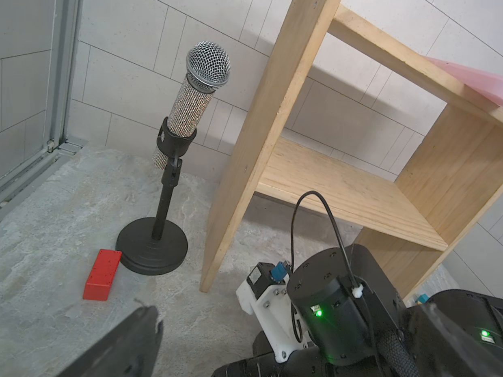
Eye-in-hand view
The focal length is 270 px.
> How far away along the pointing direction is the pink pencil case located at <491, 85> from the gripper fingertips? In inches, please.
10.2 inches
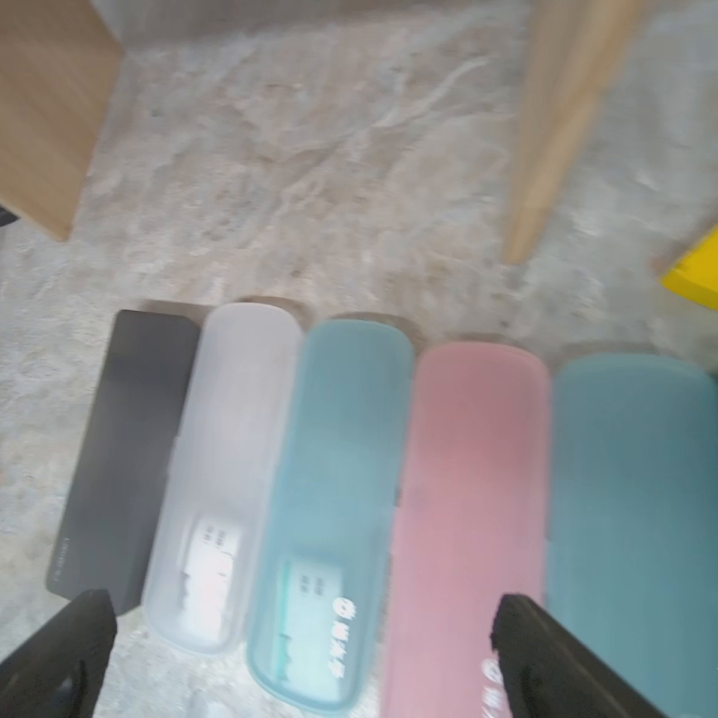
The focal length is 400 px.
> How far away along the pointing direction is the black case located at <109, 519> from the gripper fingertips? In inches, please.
5.9 inches
